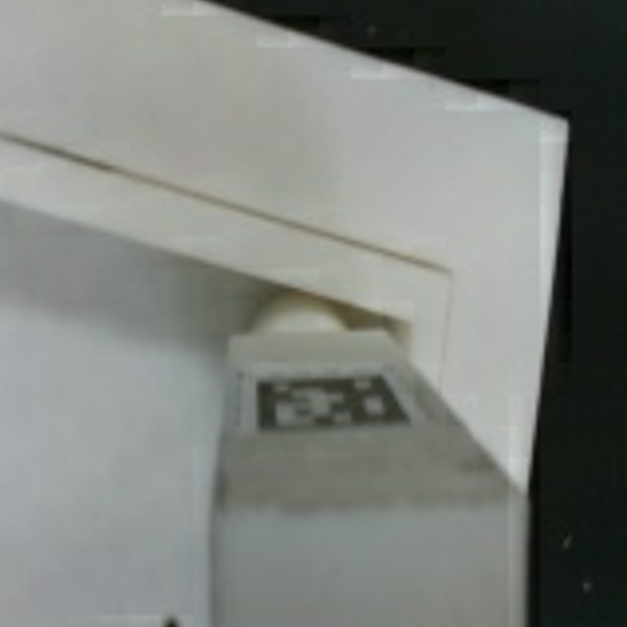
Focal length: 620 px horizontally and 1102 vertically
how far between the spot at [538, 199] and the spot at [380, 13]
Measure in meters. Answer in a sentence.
Going straight from the spot at [538, 199] to the spot at [380, 13] covers 0.047 m.
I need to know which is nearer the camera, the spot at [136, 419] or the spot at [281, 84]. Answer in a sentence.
Comparing the spot at [136, 419] with the spot at [281, 84], the nearer to the camera is the spot at [281, 84].
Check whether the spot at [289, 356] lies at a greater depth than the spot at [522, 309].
No
